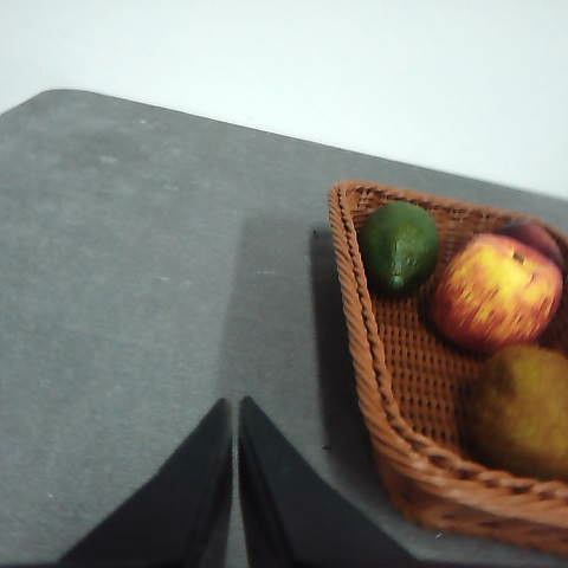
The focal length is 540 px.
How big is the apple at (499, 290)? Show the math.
Real size ≈ 7.9 cm
Opposite edges: (471, 348), (524, 242)
Apparent size = √((524 − 471)² + (348 − 242)²) = 119 px
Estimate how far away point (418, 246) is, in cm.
36.6
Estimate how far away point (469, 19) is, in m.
0.617
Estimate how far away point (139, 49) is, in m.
0.661
